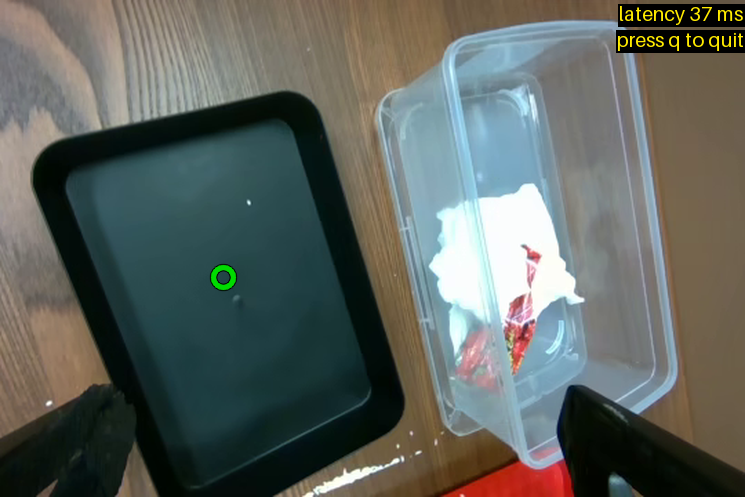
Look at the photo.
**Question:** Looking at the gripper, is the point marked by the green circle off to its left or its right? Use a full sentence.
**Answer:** To line up with the point marked by the green circle, the gripper must shift left.

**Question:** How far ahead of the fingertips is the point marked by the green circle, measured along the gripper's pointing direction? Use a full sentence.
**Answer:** In the pointing direction, the distance still to close between the jaws and the point marked by the green circle is 0.220 metres.

